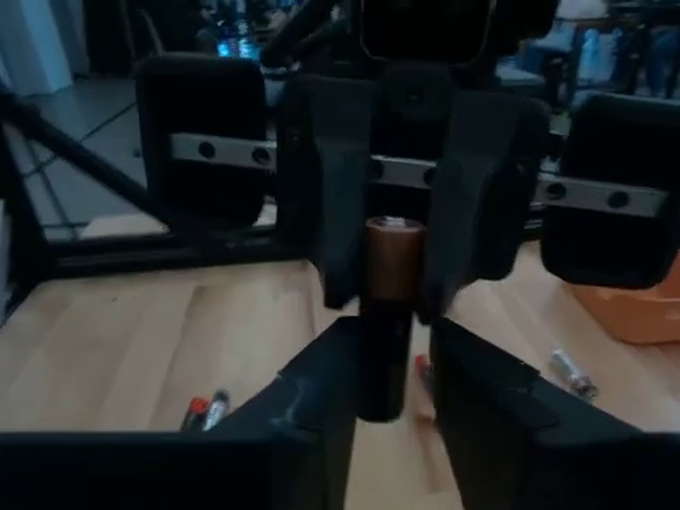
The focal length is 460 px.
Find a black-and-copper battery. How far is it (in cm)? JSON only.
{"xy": [394, 234], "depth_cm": 10.0}
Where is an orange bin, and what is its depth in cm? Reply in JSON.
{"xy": [662, 313], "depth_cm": 40.4}
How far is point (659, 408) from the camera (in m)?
0.366
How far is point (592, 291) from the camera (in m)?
0.455
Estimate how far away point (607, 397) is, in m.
0.378
